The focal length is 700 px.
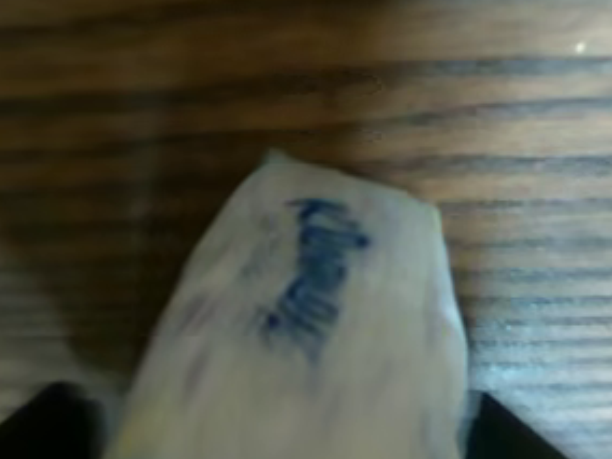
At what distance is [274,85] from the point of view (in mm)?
81

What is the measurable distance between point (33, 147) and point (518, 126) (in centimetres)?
5.9

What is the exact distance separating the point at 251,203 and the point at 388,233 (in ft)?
0.053

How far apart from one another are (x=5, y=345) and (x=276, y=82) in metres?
0.057

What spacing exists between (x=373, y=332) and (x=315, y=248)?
0.40 inches

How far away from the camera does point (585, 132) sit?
8.3 cm

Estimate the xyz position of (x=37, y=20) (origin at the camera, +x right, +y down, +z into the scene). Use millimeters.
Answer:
(-31, -24, 77)

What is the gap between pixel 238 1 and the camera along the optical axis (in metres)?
0.076

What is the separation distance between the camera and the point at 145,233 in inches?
3.60

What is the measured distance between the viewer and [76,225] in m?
0.091

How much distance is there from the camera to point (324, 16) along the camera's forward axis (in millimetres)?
76

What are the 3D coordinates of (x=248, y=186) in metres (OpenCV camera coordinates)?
(-0.007, -0.005, 0.086)

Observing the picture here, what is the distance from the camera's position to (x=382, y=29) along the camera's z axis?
77mm

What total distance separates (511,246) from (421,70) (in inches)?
1.06

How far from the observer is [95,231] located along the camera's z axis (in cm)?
9.1

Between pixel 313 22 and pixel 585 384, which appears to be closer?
pixel 313 22

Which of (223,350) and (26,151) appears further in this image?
(26,151)

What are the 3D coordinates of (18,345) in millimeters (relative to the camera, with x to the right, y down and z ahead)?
(-42, 17, 102)

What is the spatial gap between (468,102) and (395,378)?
0.113 feet

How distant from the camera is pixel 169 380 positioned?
6.3cm
